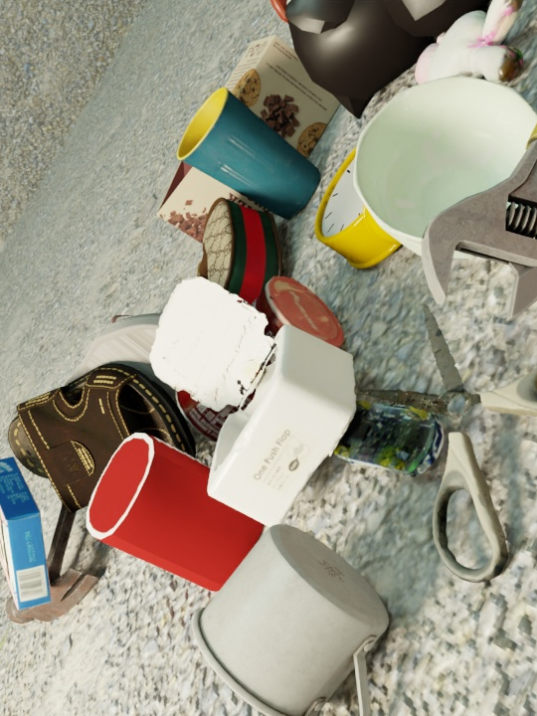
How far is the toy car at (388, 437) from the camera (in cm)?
53.8
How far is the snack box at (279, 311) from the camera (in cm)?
69.2
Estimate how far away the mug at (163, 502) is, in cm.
66.4
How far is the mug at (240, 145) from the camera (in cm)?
86.3
